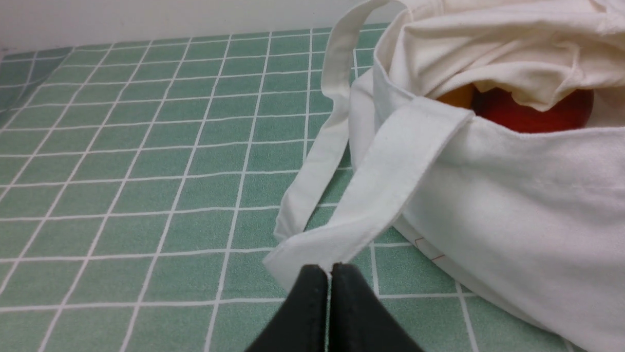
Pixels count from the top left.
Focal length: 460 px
**Question:** Depth to the surface at (253,19), please. [cm]
**Answer:** 55.6

**Question:** how far away is the surface at (253,19) from the surface at (301,55)
[cm]
**Answer:** 8.6

**Question:** Give me the range from the camera to the surface at (288,321). [cm]
**Answer:** 8.7

**Question:** Give the depth of the surface at (301,55) relative to the camera. [cm]
**Answer:** 51.9

**Question:** which is nearer, the surface at (256,30) or the surface at (503,323)
**Answer:** surface at (503,323)

**Question:** How far is the surface at (288,153) from me, looking through this camera? [cm]
**Answer:** 39.6

